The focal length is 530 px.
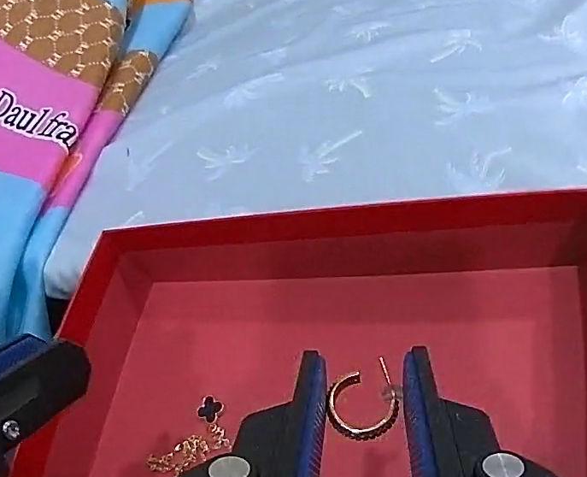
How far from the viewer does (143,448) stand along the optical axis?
239 mm

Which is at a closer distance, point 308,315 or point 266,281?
point 308,315

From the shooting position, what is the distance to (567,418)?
6.64 inches

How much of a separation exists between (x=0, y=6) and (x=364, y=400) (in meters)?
0.557

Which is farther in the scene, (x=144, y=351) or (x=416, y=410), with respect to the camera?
(x=144, y=351)

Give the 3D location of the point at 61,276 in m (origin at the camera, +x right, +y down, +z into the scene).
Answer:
(-0.169, 0.027, 0.357)

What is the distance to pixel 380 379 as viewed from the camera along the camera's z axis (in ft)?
0.676

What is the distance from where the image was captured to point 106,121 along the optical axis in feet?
1.545

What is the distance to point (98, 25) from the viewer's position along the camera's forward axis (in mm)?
520

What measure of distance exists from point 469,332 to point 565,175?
104mm

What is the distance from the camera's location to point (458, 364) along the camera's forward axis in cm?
20.1

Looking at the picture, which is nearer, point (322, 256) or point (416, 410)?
point (416, 410)

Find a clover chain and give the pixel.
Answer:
[192,446]

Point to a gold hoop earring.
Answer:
(359,408)

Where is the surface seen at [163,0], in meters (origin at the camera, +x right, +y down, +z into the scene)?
(-0.182, -0.316, 0.648)

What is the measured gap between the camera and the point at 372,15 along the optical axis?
0.482 meters

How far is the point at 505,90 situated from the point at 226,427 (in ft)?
0.865

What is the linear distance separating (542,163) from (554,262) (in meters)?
0.076

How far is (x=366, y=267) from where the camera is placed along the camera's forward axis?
9.43 inches
